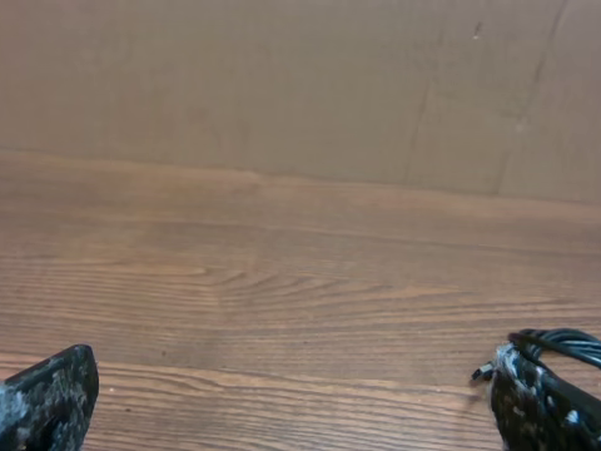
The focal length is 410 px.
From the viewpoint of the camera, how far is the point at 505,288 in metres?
0.418

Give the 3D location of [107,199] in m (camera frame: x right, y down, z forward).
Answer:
(-0.239, -0.032, 0.501)

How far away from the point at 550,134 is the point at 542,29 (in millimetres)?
146

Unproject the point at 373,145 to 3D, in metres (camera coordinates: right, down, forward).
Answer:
(0.106, -0.115, 0.593)

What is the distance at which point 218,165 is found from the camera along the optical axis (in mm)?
608

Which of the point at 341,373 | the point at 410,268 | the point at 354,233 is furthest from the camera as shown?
the point at 354,233

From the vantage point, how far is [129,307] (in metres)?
0.345

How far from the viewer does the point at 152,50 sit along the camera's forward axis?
531mm

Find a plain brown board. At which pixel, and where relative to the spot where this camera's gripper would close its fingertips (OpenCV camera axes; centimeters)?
(276,75), offset (-3.2, -23.5, 45.1)

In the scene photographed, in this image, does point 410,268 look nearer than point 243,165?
Yes

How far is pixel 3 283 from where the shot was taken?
35.5cm

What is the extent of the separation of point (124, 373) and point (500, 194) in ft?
1.880

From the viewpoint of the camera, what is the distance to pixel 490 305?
39.1 centimetres

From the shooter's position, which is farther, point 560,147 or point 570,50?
point 560,147

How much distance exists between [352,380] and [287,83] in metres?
0.401

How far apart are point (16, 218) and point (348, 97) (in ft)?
1.415

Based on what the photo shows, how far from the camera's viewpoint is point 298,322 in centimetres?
34.8

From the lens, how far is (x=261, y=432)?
10.17 inches
